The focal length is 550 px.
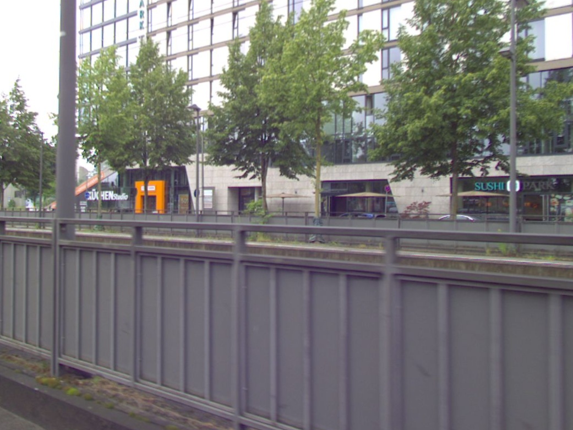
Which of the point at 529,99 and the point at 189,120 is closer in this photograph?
the point at 529,99

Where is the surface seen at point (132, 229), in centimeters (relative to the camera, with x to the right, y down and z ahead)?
(-605, 56, 2098)

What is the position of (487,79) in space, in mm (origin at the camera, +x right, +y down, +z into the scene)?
(7530, -5037, 22150)

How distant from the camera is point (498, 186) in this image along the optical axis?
3747cm

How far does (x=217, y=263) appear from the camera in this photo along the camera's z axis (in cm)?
1313

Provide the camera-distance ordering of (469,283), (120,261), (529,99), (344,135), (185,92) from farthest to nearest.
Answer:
1. (344,135)
2. (185,92)
3. (529,99)
4. (120,261)
5. (469,283)

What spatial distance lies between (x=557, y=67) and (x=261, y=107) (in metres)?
19.3

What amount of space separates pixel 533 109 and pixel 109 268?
58.0 ft

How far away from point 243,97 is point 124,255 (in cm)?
1625

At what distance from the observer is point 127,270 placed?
11.3m

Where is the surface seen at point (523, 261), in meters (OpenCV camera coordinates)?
(4.31, 0.82, 11.00)

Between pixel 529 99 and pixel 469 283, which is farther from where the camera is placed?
pixel 529 99

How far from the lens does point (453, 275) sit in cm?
1135

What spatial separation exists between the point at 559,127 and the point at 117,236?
19.6m

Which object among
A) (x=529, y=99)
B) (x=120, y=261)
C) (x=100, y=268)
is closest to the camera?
(x=100, y=268)

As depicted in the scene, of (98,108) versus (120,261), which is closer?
(120,261)

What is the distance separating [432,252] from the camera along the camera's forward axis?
14.0m

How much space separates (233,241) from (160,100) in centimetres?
2050

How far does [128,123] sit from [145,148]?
545 inches

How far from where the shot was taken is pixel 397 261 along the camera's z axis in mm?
11977

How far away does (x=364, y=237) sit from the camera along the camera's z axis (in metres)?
15.7

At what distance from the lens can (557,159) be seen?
3561 centimetres

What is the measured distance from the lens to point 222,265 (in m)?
12.8
